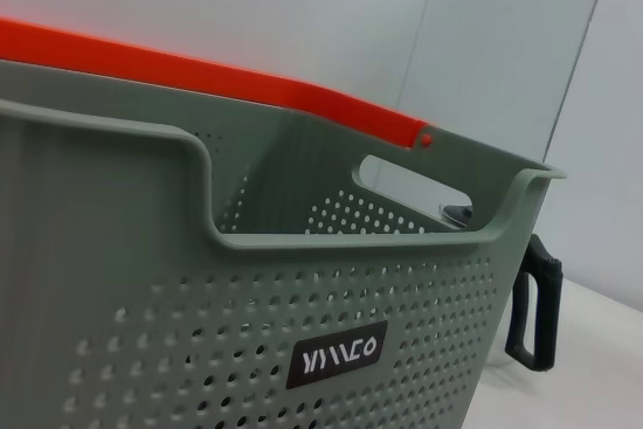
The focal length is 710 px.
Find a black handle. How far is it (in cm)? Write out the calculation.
Position in the image: (537, 317)
Endpoints: (528, 369), (544, 247)
Apparent size = √((544 − 528)² + (369 − 247)²) = 123 px
Actual size ≈ 10.0 cm
Depth = focal length × actual size ÷ apparent size = 710 × 10.0 ÷ 123 = 57.7 cm
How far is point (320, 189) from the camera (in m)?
0.562
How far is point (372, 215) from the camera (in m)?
0.536
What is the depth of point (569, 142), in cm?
100.0
